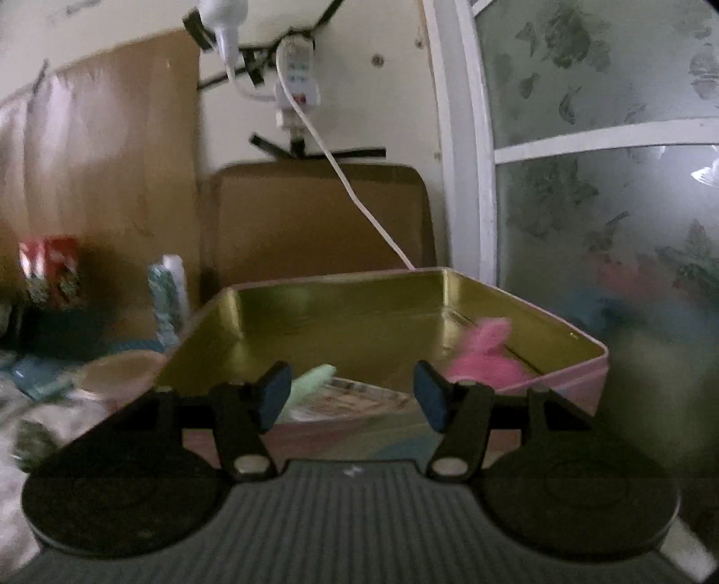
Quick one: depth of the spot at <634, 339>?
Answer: 24.0 cm.
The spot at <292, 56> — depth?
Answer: 37.2 cm.
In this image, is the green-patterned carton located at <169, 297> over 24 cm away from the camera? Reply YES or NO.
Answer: YES.
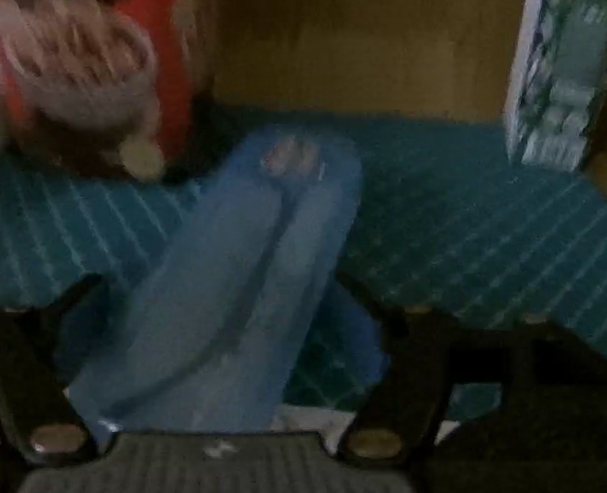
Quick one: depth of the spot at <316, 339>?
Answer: 16.7 cm.
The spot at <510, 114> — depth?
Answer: 25.6 cm.
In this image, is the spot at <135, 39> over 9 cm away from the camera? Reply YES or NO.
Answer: YES.
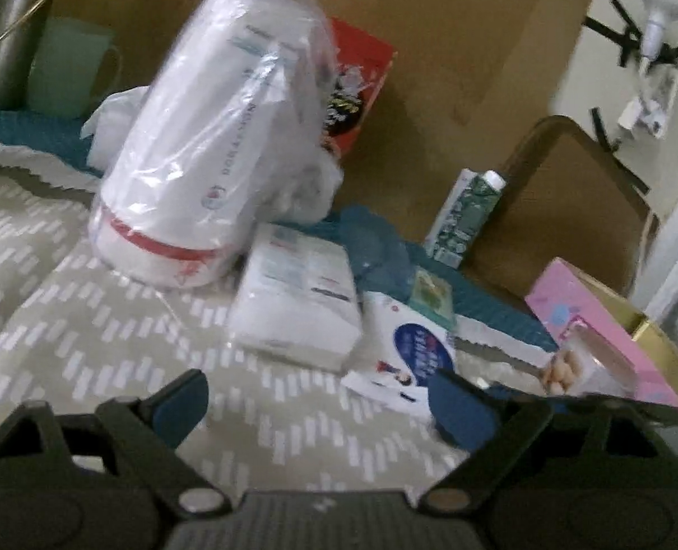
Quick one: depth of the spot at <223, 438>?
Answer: 15.0 cm.
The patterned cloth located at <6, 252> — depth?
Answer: 16.0 cm.
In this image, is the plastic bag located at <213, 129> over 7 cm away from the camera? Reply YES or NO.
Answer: YES.
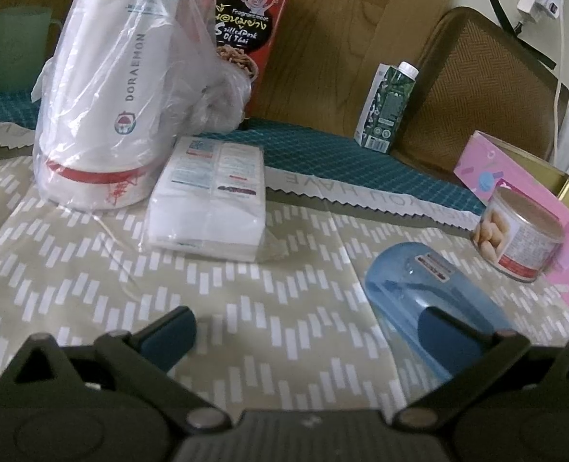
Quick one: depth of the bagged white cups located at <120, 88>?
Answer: 17.2 cm.
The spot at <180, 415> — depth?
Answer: 6.2 cm.
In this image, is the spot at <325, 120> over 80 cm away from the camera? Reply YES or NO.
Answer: NO.
